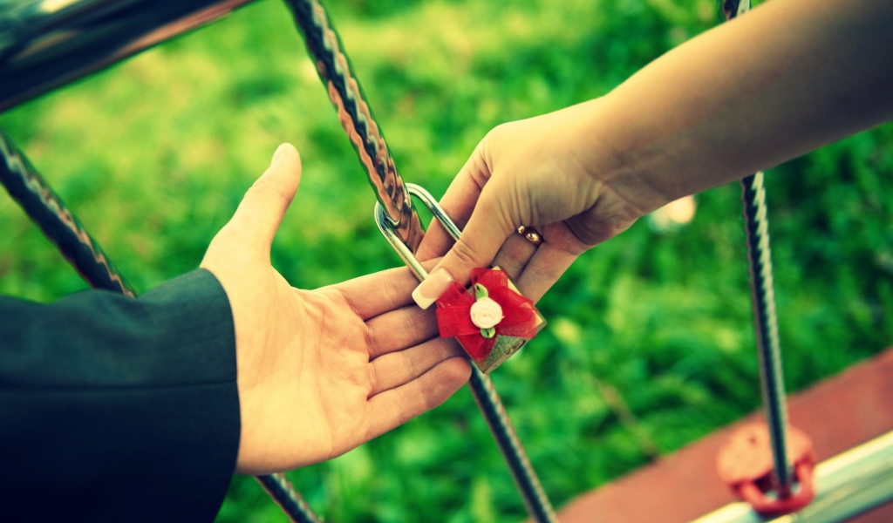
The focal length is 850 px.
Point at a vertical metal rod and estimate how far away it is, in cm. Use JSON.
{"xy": [766, 324], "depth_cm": 88.2}
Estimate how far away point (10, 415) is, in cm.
66.1
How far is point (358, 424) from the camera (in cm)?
86.9
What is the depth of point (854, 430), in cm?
120.2
